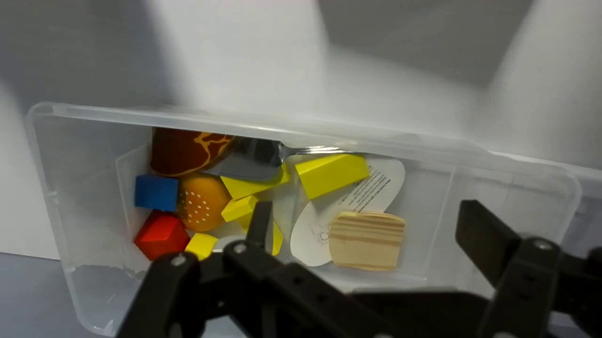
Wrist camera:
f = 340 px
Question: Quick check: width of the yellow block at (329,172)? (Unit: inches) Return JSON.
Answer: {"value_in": 1.2}

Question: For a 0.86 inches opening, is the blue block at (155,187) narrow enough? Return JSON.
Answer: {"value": false}

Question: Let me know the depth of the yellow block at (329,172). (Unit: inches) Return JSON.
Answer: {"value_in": 11.4}

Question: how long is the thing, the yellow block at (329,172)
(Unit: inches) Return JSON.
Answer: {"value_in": 2.2}

